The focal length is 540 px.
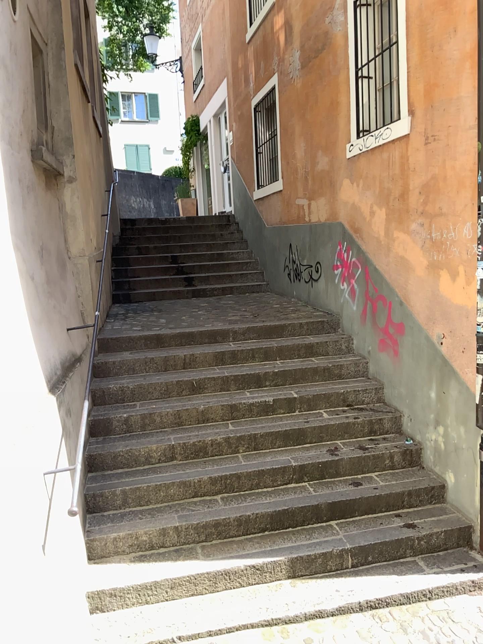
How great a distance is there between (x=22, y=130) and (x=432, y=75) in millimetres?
2850

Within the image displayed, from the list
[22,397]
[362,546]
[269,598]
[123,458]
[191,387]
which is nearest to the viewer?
[22,397]

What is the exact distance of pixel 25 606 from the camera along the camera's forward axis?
7.02 feet

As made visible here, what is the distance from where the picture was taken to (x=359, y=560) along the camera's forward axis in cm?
354

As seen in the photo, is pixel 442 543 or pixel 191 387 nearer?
pixel 442 543

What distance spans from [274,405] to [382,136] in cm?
245

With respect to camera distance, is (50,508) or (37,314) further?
(37,314)

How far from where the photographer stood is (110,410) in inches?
175

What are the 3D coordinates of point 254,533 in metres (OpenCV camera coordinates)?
(0.08, 1.44, 3.61)

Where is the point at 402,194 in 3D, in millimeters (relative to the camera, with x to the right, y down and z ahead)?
(1276, -1008, 4270)

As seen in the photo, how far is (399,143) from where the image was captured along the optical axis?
425cm

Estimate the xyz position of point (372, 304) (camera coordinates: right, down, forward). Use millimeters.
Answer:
(1187, -144, 4898)

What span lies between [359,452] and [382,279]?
150 cm

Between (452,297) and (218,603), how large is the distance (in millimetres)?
2535

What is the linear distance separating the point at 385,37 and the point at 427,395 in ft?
9.67

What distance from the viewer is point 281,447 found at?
13.9 ft

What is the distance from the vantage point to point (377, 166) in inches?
182

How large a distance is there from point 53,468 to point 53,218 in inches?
92.1

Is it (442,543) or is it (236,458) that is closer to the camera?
(442,543)

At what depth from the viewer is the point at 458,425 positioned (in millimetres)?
3785

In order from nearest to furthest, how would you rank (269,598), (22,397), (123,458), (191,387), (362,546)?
(22,397) → (269,598) → (362,546) → (123,458) → (191,387)

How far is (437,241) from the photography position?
3852mm

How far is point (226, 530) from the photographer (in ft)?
11.8
